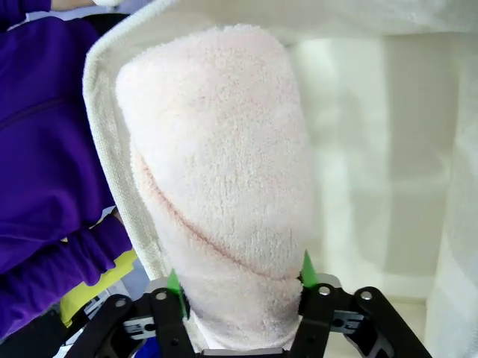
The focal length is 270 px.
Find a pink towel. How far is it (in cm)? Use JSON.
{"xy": [220, 156], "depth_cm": 8.2}
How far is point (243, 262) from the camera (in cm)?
9.6
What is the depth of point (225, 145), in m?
0.08
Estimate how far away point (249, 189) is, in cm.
8.7
